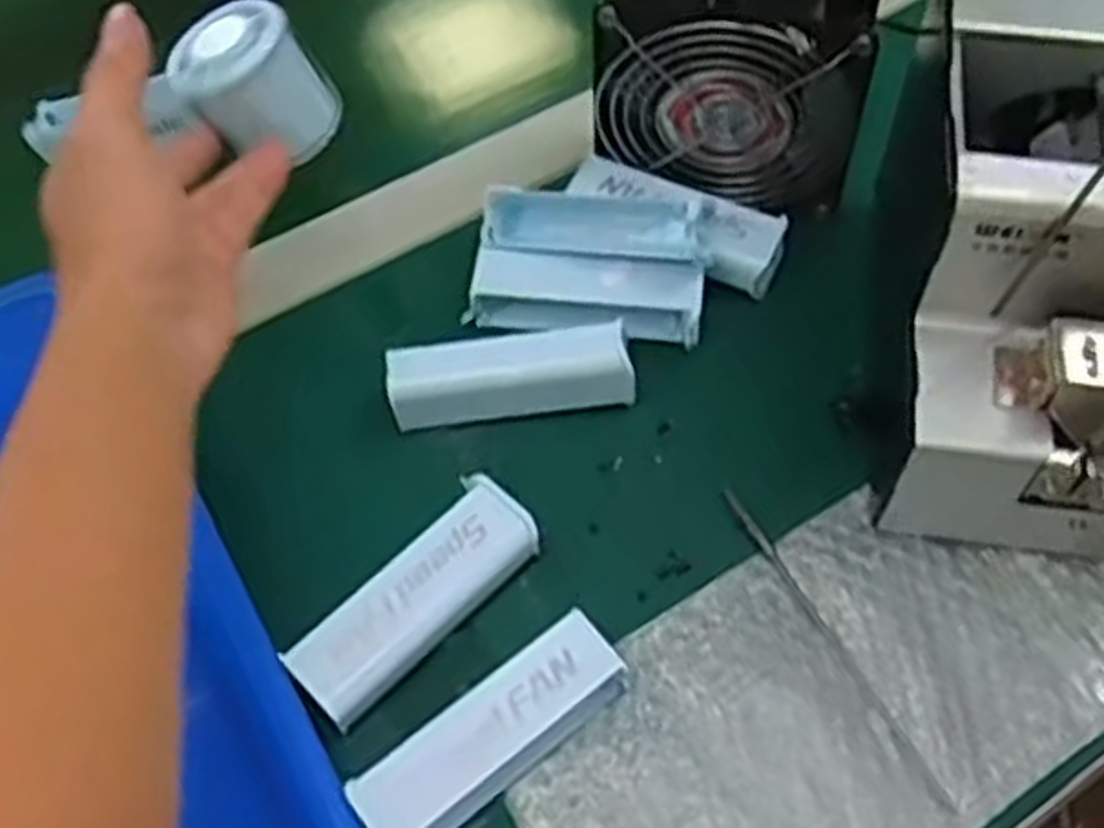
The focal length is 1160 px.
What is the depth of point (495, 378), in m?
0.479
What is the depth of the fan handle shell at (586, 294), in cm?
52.1
